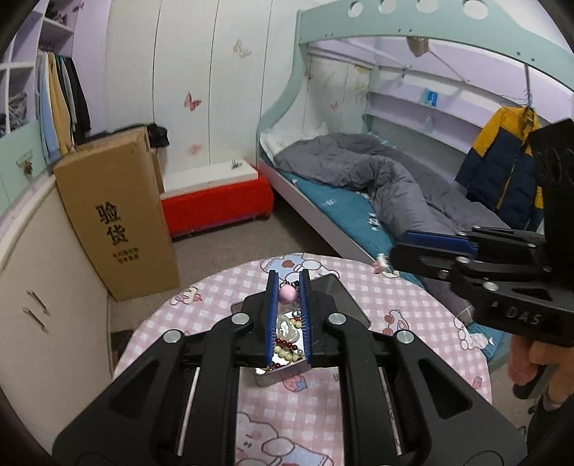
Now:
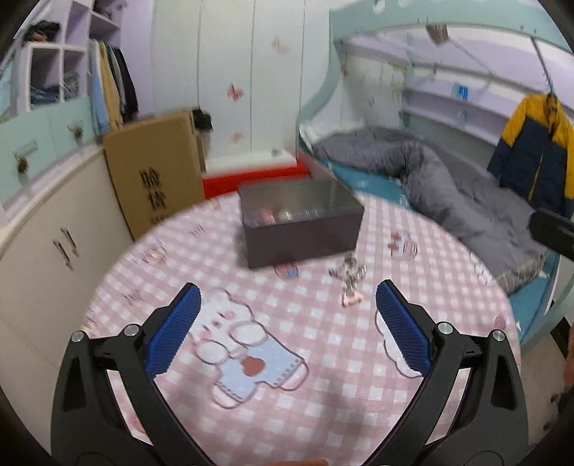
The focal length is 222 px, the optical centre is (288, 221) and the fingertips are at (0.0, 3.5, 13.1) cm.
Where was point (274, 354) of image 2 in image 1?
[305, 457]
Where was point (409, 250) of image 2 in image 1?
[402, 327]
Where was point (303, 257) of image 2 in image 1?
[309, 368]
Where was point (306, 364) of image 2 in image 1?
[331, 458]
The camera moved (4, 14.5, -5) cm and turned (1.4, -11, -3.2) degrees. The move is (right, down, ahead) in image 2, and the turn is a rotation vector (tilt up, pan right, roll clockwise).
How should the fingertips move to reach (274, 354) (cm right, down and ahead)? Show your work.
In image 1: (305, 457)
Lens distortion: too large to triangulate
Depth by eye: about 17.2 cm
Right of the camera: about -1.3 cm
Down from the camera: about 11.9 cm
From the fingertips = (right, down, depth) - fingertips = (-1.3, 11.9, 17.2) - (0.0, 3.5, 13.1) = (-1.3, 8.4, 4.1) cm
Between the fingers? no
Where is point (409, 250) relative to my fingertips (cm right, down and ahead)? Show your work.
In image 1: (402, 327)
Lens distortion: too large to triangulate
Depth by eye: about 28.6 cm
Right of the camera: about 17.5 cm
Down from the camera: about 4.2 cm
From the fingertips = (right, down, depth) - fingertips = (17.5, 4.2, 28.6) - (0.0, 3.5, 13.1) = (17.5, 0.7, 15.5) cm
Between the fingers? no
